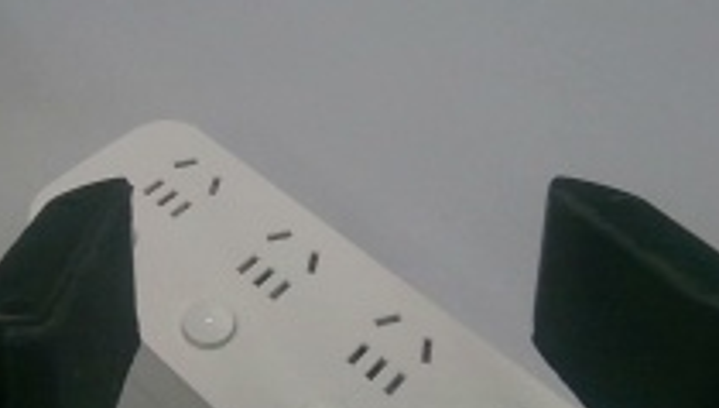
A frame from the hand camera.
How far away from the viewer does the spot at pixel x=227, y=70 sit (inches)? approx. 12.7 inches
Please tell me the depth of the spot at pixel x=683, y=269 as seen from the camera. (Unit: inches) approx. 3.3 inches
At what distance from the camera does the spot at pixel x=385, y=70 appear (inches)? approx. 13.3 inches
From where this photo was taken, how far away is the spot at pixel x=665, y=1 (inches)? approx. 16.0 inches
